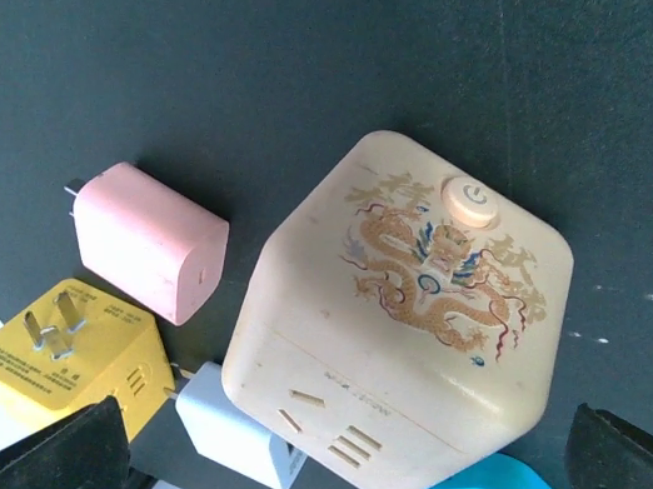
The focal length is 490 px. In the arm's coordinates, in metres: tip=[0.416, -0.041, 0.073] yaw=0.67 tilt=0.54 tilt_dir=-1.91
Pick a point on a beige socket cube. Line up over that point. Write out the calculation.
Beige socket cube: pixel (395, 342)
Where the gripper would land: (354, 423)
Gap right in the picture ≈ 0.006 m
Gap up in the picture ≈ 0.026 m
Picture right, in the arm's axes = (cos(yaw), sin(yaw)) = (cos(0.67), sin(0.67)) = (0.784, 0.621)
Picture up, in the arm's axes = (-sin(yaw), cos(yaw)) = (-0.621, 0.784)
Move = gap right · picture right + gap up · picture up = 0.006 · (0.784, 0.621) + 0.026 · (-0.621, 0.784) = (-0.011, 0.024) m
Goal = tip + move = (0.416, -0.041) + (-0.011, 0.024) = (0.405, -0.017) m
Distance to move = √((-0.011)² + 0.024²) = 0.026 m
Lined up before moving (within 0.02 m)? 0.026 ≥ 0.02, so no
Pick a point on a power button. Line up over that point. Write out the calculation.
Power button: pixel (470, 203)
Where the gripper would land: (354, 423)
Gap right in the picture ≈ 0.007 m
Gap up in the picture ≈ 0.029 m
Picture right, in the arm's axes = (cos(yaw), sin(yaw)) = (cos(0.67), sin(0.67)) = (0.784, 0.621)
Picture up, in the arm's axes = (-sin(yaw), cos(yaw)) = (-0.621, 0.784)
Move = gap right · picture right + gap up · picture up = 0.007 · (0.784, 0.621) + 0.029 · (-0.621, 0.784) = (-0.013, 0.027) m
Goal = tip + move = (0.416, -0.041) + (-0.013, 0.027) = (0.403, -0.014) m
Distance to move = √((-0.013)² + 0.027²) = 0.030 m
Lined up before moving (within 0.02 m)? 0.030 ≥ 0.02, so no
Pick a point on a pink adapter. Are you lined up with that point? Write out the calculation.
Pink adapter: pixel (148, 240)
Where the gripper would land: (354, 423)
Gap right in the picture ≈ -0.085 m
Gap up in the picture ≈ -0.006 m (as if seen from straight overhead; perspective puts the point's pixel above the landing spot)
Picture right, in the arm's axes = (cos(yaw), sin(yaw)) = (cos(0.67), sin(0.67)) = (0.784, 0.621)
Picture up, in the arm's axes = (-sin(yaw), cos(yaw)) = (-0.621, 0.784)
Move = gap right · picture right + gap up · picture up = -0.085 · (0.784, 0.621) + (-0.006) · (-0.621, 0.784) = (-0.063, -0.057) m
Goal = tip + move = (0.416, -0.041) + (-0.063, -0.057) = (0.353, -0.098) m
Distance to move = √((-0.063)² + (-0.057)²) = 0.085 m
Lined up (within 0.02 m)? 0.085 ≥ 0.02, so no
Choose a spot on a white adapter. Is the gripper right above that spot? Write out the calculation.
White adapter: pixel (225, 435)
Where the gripper would land: (354, 423)
Gap right in the picture ≈ -0.076 m
Gap up in the picture ≈ -0.112 m
Picture right, in the arm's axes = (cos(yaw), sin(yaw)) = (cos(0.67), sin(0.67)) = (0.784, 0.621)
Picture up, in the arm's axes = (-sin(yaw), cos(yaw)) = (-0.621, 0.784)
Move = gap right · picture right + gap up · picture up = -0.076 · (0.784, 0.621) + (-0.112) · (-0.621, 0.784) = (0.010, -0.135) m
Goal = tip + move = (0.416, -0.041) + (0.010, -0.135) = (0.426, -0.176) m
Distance to move = √(0.010² + (-0.135)²) = 0.135 m
Lined up (within 0.02 m)? 0.135 ≥ 0.02, so no
